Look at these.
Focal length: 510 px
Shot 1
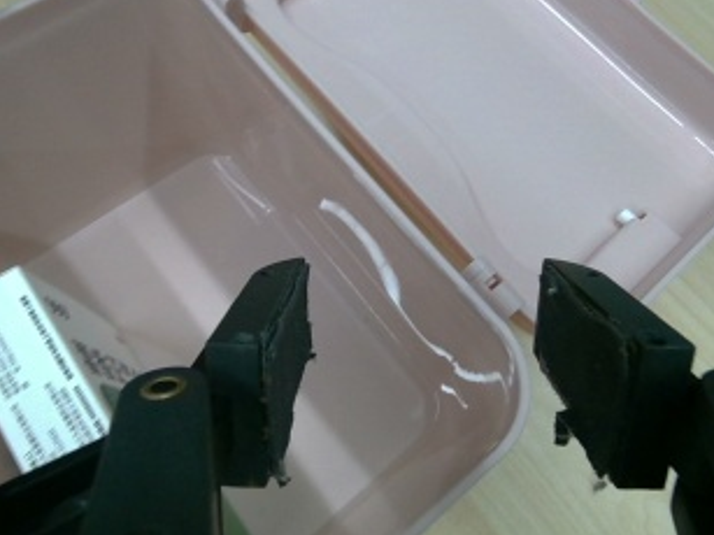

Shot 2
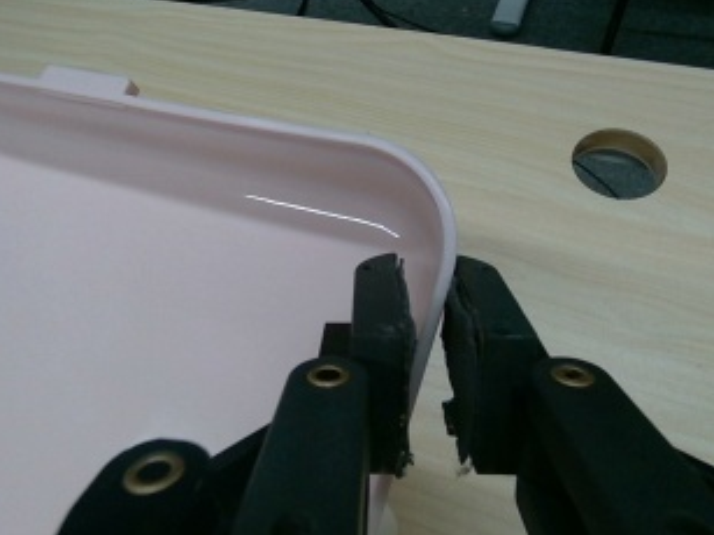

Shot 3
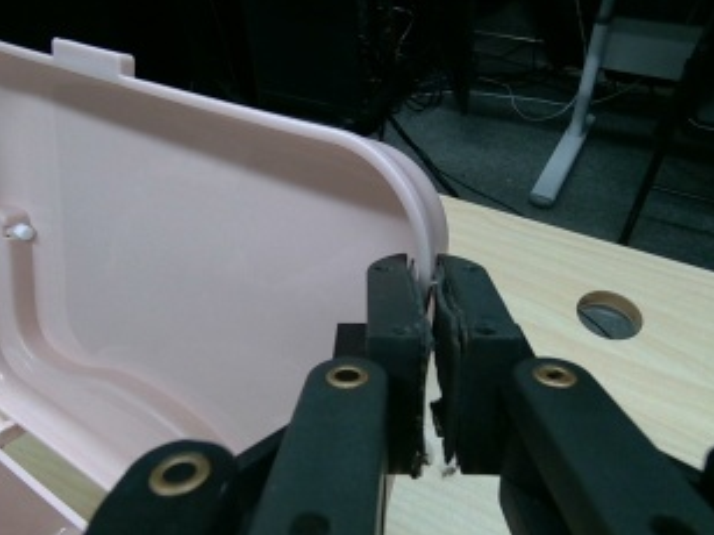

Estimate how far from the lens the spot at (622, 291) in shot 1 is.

8.4 cm

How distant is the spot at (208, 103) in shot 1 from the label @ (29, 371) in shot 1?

15.1 cm

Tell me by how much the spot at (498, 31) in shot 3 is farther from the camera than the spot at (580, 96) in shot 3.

54.5 cm

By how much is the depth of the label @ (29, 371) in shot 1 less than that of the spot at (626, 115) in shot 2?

11.9 cm

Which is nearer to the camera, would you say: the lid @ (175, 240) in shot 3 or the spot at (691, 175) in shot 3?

the lid @ (175, 240) in shot 3

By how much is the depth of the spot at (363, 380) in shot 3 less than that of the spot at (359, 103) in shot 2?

25.6 cm

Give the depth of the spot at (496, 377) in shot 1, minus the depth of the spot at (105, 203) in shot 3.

-4.8 cm

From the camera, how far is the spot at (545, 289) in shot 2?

24.7 cm

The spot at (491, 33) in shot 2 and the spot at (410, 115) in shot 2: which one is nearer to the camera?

the spot at (410, 115) in shot 2

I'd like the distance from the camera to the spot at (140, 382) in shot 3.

22.3 cm

